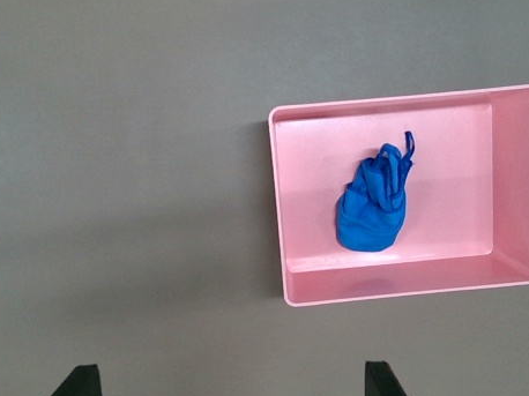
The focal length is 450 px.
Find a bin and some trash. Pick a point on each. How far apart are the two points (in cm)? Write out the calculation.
Bin: pixel (519, 195), depth ≈ 57.4 cm
Trash: pixel (373, 207), depth ≈ 60.3 cm
Difference in the image plane ≈ 18.3 cm
Depth difference = 60.3 - 57.4 = 2.9 cm
Distance = √(difference in the image plane² + depth difference²) = √(18.3² + 2.9²) = 18.5 cm
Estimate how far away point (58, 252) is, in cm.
63.5
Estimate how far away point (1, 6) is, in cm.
57.9
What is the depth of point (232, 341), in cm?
66.1
